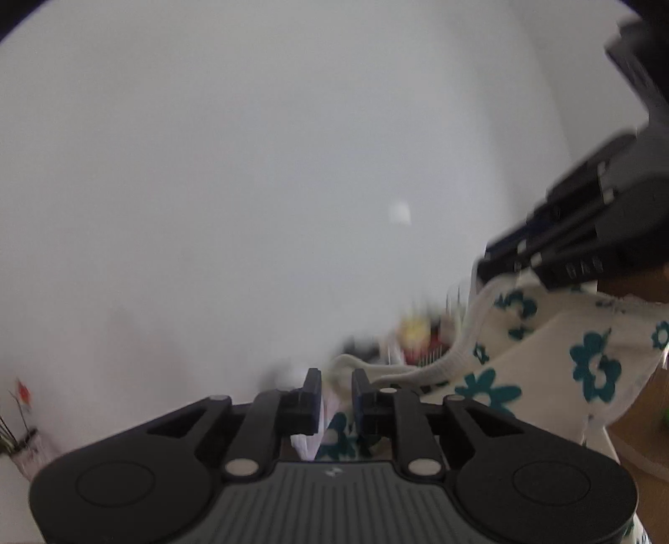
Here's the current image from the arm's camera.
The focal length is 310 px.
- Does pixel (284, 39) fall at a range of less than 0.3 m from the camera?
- No
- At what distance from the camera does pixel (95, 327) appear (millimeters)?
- 516 mm
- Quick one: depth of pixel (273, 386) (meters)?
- 0.657 m
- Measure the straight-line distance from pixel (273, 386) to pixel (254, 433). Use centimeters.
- 61.9 cm
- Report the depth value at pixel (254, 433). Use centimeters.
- 7.2 cm
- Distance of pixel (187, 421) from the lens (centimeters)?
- 7.7 cm
